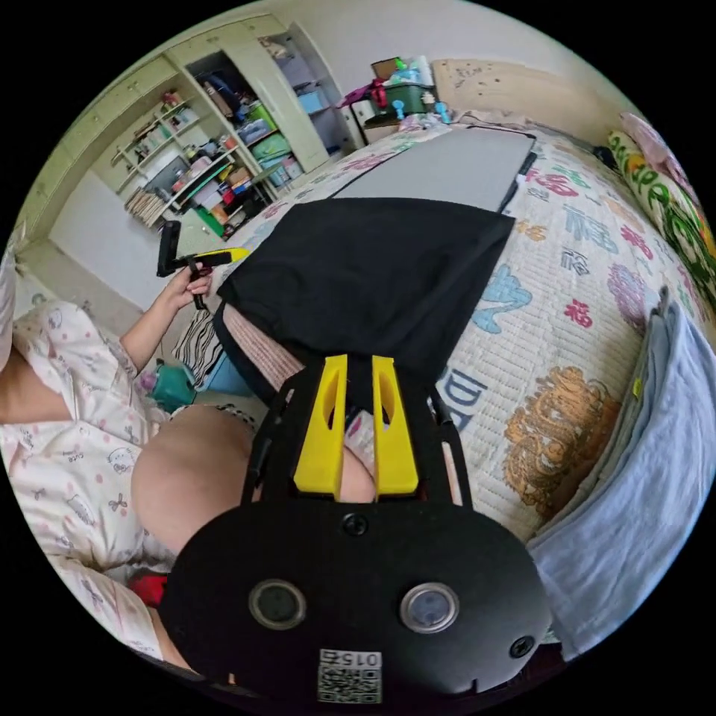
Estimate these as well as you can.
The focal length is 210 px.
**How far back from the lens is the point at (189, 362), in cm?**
The camera is separated from the point at (189, 362) by 119.6 centimetres.

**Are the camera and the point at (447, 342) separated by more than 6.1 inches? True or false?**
true

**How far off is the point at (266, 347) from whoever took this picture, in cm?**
Seen from the camera, the point at (266, 347) lies at a depth of 53.2 centimetres.

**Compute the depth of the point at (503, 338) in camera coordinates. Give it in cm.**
The point at (503, 338) sits 34.3 centimetres from the camera.

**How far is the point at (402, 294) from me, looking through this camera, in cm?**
The distance between the lens and the point at (402, 294) is 40.9 centimetres.

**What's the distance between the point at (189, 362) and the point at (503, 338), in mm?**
The vector from the point at (189, 362) to the point at (503, 338) has a length of 1698 millimetres.

